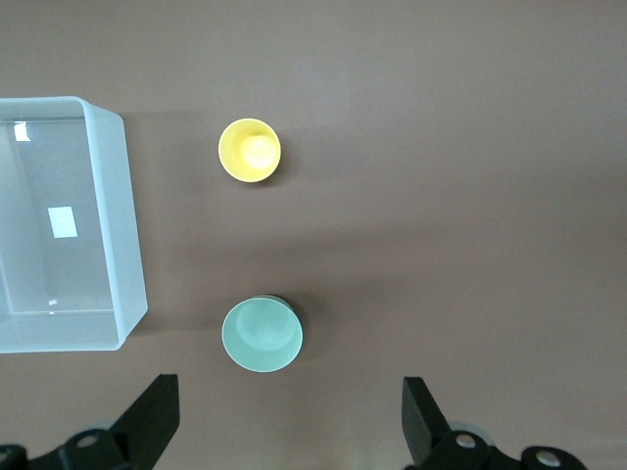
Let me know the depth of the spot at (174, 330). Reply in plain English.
The spot at (174, 330) appears at a camera distance of 61.6 cm.
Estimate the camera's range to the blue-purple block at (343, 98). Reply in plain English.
I can't find the blue-purple block in this picture.
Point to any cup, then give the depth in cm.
(251, 149), 54.7 cm
